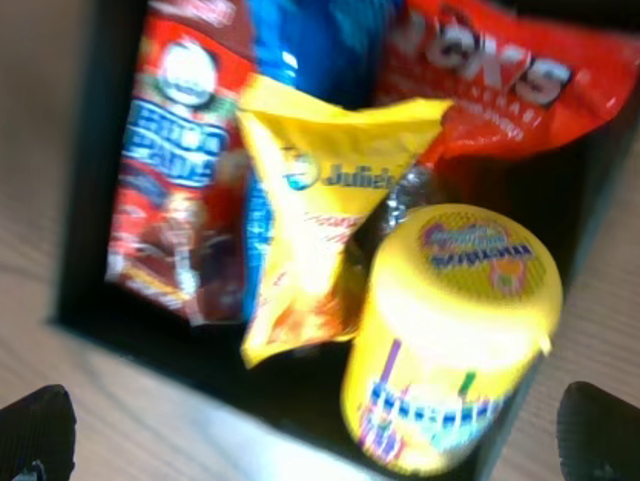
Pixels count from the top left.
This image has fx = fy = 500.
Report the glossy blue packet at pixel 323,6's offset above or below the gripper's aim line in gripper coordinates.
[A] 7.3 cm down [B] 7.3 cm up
B
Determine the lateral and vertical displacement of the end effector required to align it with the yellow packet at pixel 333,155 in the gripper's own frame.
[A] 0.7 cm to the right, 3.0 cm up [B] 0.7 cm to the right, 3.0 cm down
A
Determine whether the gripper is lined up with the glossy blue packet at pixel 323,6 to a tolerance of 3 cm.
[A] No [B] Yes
A
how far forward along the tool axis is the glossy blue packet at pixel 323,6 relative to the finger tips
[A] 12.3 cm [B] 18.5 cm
A
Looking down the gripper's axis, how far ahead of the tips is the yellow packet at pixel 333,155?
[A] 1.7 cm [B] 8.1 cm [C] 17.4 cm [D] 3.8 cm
B
